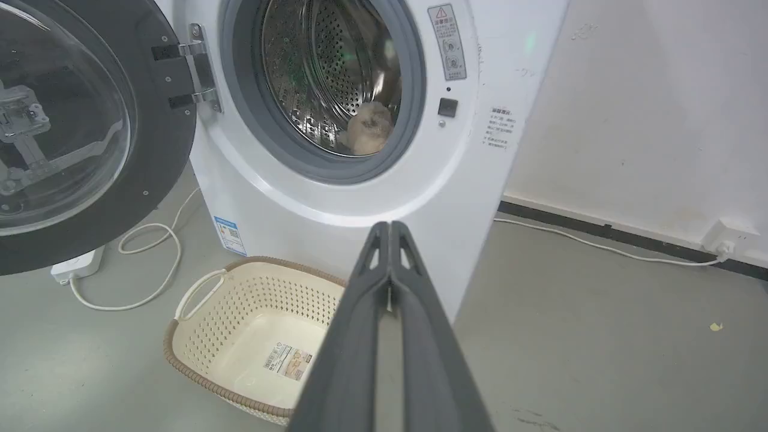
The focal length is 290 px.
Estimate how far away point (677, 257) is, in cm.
84.4
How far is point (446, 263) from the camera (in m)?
0.500
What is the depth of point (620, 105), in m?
0.716
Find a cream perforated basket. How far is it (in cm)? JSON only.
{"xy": [241, 344], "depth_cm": 59.8}
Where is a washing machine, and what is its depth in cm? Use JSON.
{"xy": [348, 104], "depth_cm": 83.2}
